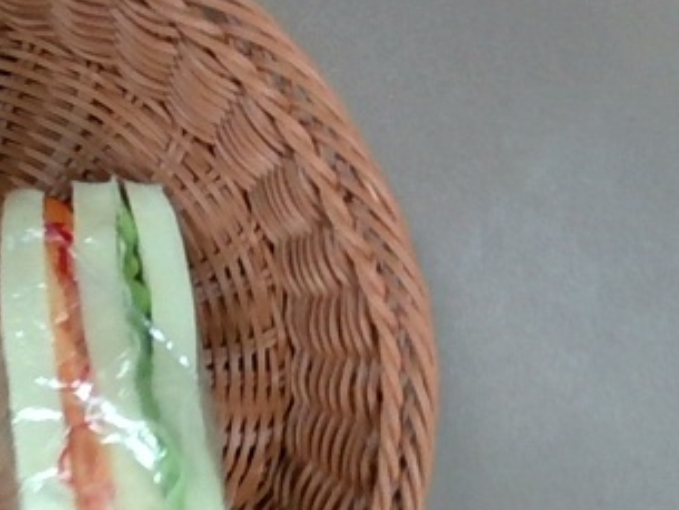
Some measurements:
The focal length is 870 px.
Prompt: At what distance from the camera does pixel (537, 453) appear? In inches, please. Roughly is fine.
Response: Maybe 12 in.

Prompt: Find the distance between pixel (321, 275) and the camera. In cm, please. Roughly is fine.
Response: Close to 25 cm.

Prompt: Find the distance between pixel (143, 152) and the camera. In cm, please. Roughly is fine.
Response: Somewhere near 25 cm.

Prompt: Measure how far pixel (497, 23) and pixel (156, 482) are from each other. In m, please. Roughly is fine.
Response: ~0.17 m

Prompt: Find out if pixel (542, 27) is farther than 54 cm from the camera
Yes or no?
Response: No

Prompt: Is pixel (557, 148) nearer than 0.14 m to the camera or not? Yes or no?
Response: No

